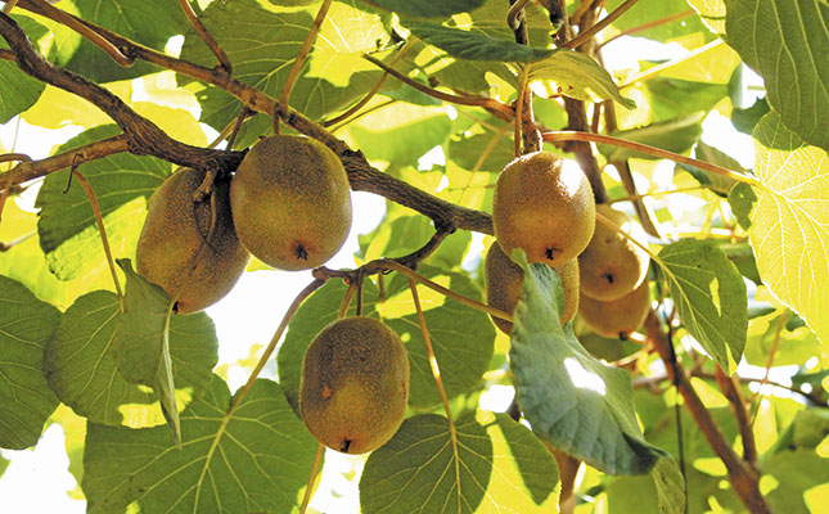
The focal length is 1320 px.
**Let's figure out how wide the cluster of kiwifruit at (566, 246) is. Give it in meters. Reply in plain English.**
To fit around the cluster of kiwifruit at (566, 246), the fingers should spread 0.073 m.

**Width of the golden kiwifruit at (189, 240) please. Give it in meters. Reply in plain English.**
The golden kiwifruit at (189, 240) has a width of 0.045 m.

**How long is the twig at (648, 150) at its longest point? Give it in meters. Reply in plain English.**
Along its longest axis, the twig at (648, 150) measures 0.110 m.

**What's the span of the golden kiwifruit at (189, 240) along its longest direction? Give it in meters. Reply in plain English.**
At full length, the golden kiwifruit at (189, 240) measures close to 0.063 m.

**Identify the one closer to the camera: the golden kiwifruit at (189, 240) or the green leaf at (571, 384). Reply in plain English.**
Of the golden kiwifruit at (189, 240) and the green leaf at (571, 384), the shallower in depth is the green leaf.

